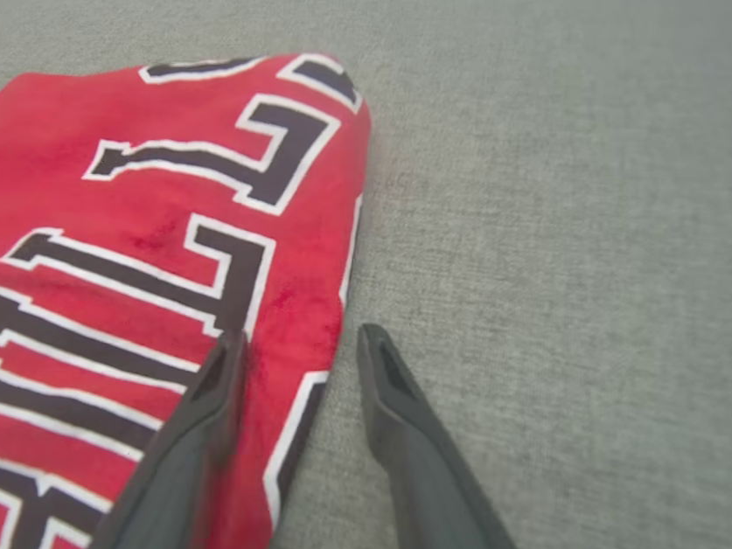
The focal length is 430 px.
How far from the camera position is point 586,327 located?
95 millimetres

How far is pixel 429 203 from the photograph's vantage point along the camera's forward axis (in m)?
0.12

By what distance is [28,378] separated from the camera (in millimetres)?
84

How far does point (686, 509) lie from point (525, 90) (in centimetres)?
11.3

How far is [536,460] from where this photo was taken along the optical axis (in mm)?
82

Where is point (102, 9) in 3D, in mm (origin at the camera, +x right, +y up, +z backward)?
(-148, 151, -229)

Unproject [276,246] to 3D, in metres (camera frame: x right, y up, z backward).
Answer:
(-0.021, 0.007, -0.101)

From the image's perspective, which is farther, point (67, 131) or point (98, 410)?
point (67, 131)

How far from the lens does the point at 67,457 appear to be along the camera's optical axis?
7.8cm

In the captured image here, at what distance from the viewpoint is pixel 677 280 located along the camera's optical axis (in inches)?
3.93

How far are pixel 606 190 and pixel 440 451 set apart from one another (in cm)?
7.9

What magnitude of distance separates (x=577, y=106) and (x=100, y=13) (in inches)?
9.73

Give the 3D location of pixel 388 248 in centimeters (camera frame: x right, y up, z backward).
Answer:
(0.5, 0.6, -11.1)

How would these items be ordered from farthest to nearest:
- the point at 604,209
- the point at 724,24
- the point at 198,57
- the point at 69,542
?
the point at 198,57 → the point at 724,24 → the point at 604,209 → the point at 69,542

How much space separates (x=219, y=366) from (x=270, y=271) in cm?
2.6

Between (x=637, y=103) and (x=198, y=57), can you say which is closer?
(x=637, y=103)

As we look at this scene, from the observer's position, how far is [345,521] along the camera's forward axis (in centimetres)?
7.8

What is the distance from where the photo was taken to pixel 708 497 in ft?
0.26

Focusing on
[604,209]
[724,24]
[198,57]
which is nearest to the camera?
[604,209]

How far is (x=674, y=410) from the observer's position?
86 millimetres

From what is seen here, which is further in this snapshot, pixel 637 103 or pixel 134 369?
pixel 637 103

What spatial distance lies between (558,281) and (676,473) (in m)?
0.04

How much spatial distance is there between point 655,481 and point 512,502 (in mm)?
24
